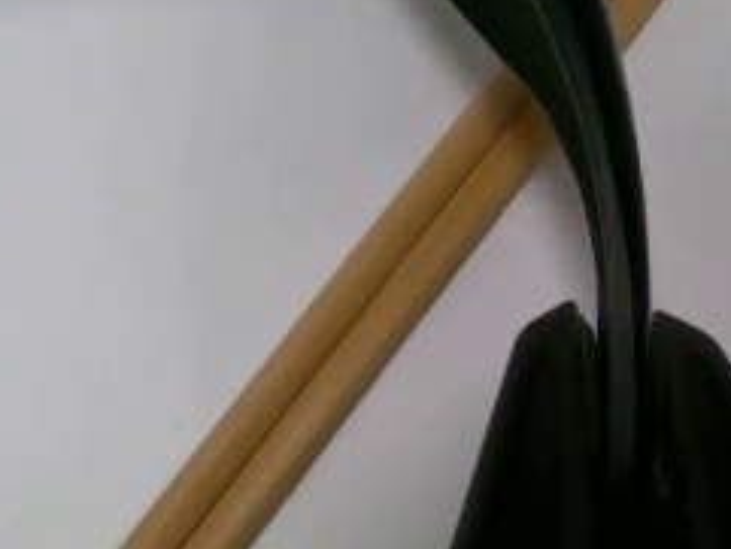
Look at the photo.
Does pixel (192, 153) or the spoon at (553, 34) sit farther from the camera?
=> Pixel (192, 153) sits farther back.
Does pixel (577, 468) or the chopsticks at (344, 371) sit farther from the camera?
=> The chopsticks at (344, 371) sits farther back.
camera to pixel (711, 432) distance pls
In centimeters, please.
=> 9.1 centimeters, roughly.
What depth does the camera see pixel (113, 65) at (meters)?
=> I'd say 0.174 meters.
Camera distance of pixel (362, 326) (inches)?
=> 6.3 inches or so.
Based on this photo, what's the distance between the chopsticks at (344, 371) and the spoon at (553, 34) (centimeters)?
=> That's roughly 6.8 centimeters.
